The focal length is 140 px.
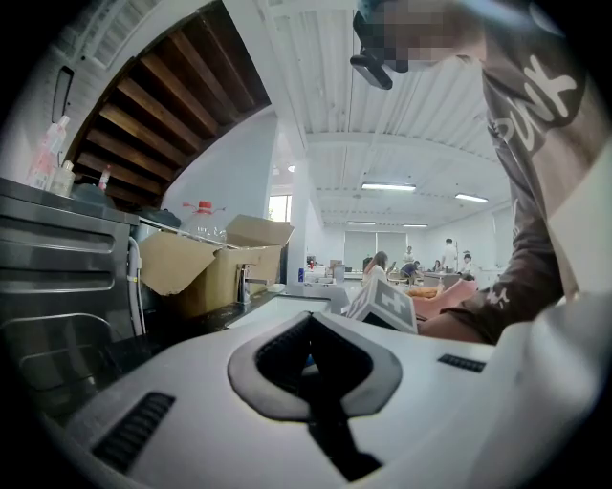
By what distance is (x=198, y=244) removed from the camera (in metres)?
0.481

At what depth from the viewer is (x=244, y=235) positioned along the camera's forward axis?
3.647 feet

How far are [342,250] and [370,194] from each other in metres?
2.333

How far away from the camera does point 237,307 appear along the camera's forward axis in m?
0.514

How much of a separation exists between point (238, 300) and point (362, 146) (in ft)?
7.986

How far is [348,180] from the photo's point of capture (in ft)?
10.657

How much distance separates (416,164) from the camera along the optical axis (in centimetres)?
227.3

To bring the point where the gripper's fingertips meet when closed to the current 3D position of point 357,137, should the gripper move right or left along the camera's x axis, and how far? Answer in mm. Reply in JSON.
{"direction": "right", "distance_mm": 723}

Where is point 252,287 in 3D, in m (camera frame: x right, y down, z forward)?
(-0.288, 0.235, 0.714)

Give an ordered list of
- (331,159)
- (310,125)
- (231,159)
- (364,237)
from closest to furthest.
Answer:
(231,159), (310,125), (331,159), (364,237)

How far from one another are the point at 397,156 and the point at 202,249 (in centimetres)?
309.9

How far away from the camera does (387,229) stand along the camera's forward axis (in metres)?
4.584

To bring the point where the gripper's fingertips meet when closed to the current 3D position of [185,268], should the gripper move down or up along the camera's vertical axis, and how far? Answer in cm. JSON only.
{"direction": "down", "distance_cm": 2.8}

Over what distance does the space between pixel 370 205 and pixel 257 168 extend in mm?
3660

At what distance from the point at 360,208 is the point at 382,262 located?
2.579 meters

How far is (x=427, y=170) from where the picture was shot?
2.341m

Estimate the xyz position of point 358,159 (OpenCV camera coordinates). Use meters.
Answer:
(0.968, -1.611, 2.475)

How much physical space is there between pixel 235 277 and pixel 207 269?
120mm

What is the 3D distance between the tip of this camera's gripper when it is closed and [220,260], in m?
0.529

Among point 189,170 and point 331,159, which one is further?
point 331,159

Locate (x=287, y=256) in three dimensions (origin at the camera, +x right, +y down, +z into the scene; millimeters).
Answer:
(-310, 199, 2170)

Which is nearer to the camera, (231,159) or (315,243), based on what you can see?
(231,159)

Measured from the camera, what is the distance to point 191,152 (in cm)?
132.1

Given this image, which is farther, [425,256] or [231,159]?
[425,256]

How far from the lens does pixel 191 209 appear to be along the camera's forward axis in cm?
140.3

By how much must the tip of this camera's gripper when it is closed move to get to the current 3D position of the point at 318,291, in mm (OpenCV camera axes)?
(61, 248, 760)

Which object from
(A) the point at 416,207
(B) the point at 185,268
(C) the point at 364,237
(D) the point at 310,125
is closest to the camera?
(B) the point at 185,268
